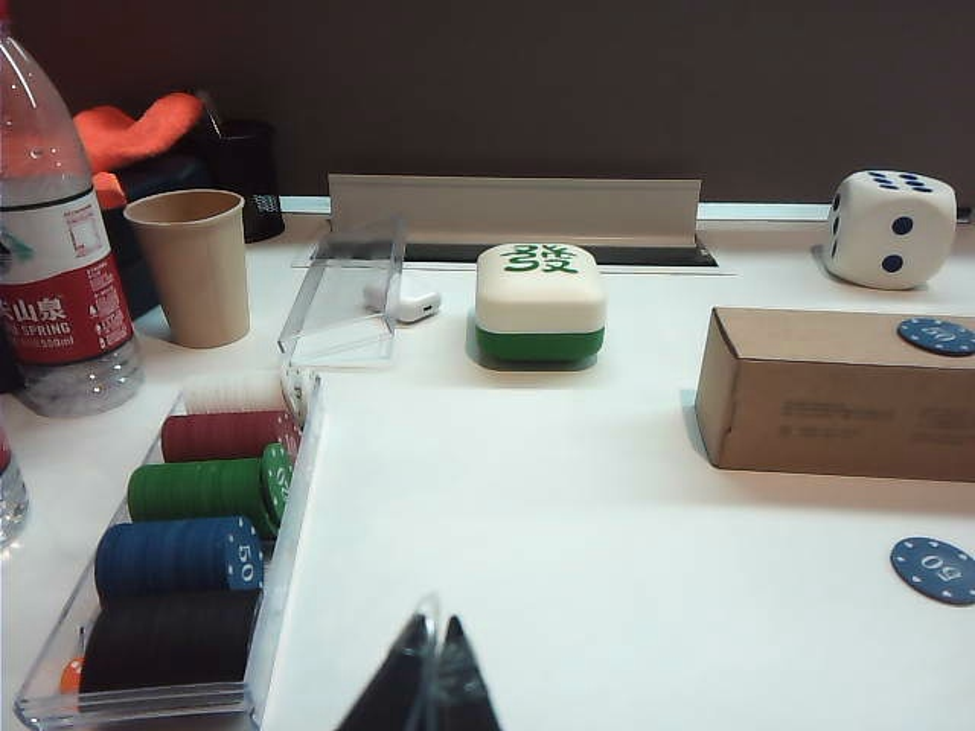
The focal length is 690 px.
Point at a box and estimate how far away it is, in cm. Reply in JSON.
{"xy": [803, 392], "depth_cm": 34.7}
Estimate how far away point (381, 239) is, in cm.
66.4
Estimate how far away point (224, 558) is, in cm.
26.4
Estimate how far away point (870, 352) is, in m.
0.349
